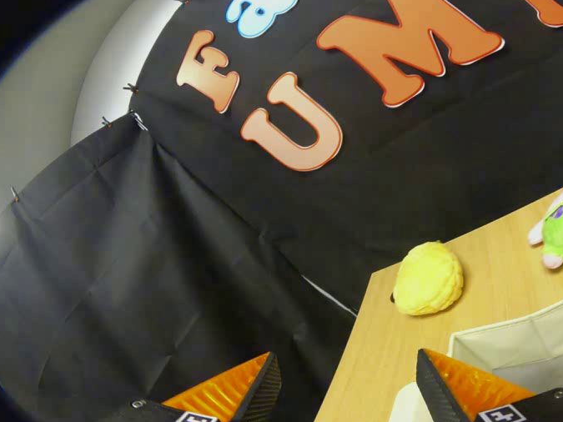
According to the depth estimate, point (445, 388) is 74 millimetres from the camera.
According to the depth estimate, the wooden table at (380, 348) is 543 millimetres from the camera.
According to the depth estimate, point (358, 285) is 1043 millimetres from the camera.
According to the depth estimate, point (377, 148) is 684 millimetres from the camera.
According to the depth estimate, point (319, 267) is 1101 millimetres from the camera.
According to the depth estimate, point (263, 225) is 1123 millimetres from the camera.
